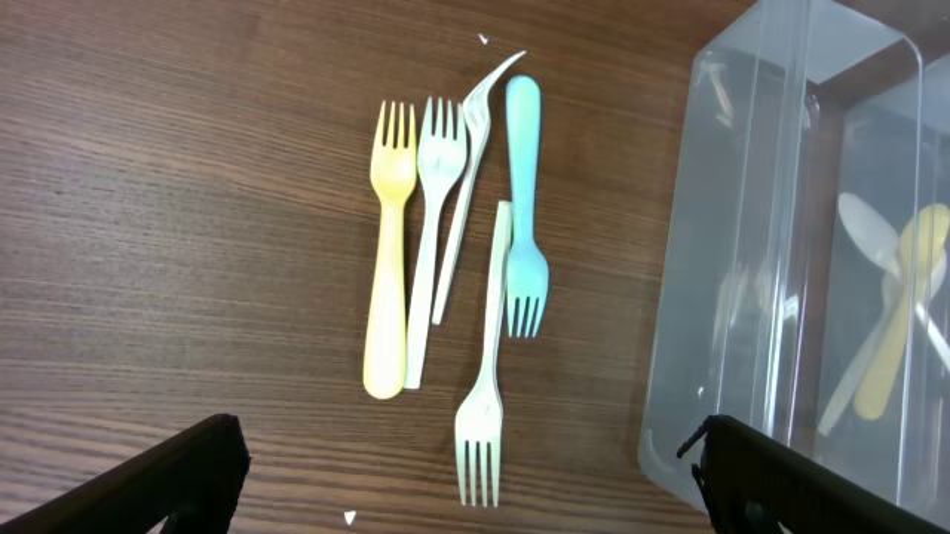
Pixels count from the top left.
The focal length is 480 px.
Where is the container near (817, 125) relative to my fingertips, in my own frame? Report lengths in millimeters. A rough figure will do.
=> 256 mm to the right, 11 mm up, 298 mm forward
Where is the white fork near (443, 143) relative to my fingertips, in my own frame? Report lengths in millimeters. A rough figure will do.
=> 18 mm to the left, 17 mm up, 200 mm forward
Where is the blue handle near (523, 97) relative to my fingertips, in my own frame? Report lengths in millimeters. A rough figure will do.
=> 29 mm to the right, 37 mm up, 237 mm forward
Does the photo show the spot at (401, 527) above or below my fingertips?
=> below
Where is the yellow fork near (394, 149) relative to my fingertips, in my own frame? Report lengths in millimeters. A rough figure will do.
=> 46 mm to the left, 13 mm up, 202 mm forward
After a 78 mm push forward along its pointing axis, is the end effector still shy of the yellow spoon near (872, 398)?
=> yes
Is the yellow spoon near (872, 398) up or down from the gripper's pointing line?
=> down
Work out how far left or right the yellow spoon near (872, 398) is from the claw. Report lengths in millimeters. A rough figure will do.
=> 284 mm to the right
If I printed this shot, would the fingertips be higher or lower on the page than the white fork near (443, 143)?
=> lower
